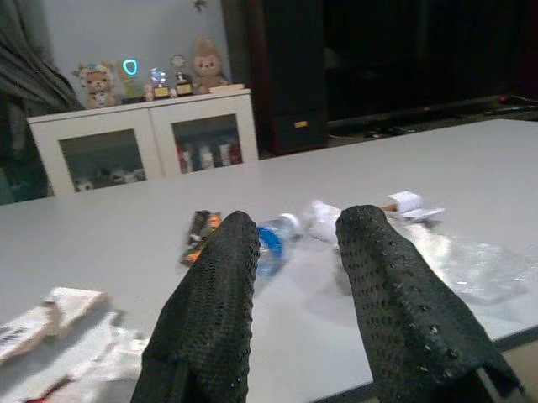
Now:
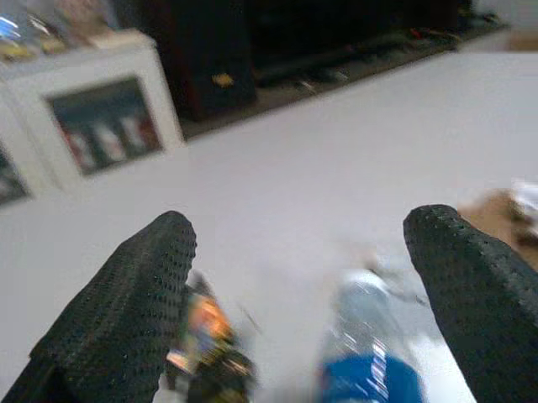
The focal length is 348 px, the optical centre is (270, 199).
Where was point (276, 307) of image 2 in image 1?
hidden
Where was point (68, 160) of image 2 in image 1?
[177, 169]
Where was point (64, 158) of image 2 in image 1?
[175, 166]
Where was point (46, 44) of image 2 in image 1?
[182, 89]
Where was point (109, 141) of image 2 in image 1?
[207, 159]
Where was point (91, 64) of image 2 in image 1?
[205, 104]
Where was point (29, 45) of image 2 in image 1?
[171, 90]
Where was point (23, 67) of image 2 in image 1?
[164, 103]
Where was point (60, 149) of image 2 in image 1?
[173, 160]
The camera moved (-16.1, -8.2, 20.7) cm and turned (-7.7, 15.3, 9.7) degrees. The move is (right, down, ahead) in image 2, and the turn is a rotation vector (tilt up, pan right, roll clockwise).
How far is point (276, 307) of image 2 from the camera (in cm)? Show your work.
In image 1: hidden, so can't triangulate
Estimated depth ≈ 26.3 cm
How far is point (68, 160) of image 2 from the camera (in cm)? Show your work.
In image 1: (177, 169)
Lens distortion: small
Corrected for the turn = (177, 169) rotated by (7.7, -15.3, -9.7) degrees = (55, 142)
Shift in y = 142 − 160 = -18 px
Pixels from centre = 142 − 199 = -57 px
Depth = (focal length × move down − pixels from centre × move ahead) ÷ shift = (348 × (-8.2) − (-57) × 20.7) ÷ (-18) = (-2853.6 − (-1179.9)) ÷ (-18) = -1673.7 ÷ (-18) = 93.0 cm
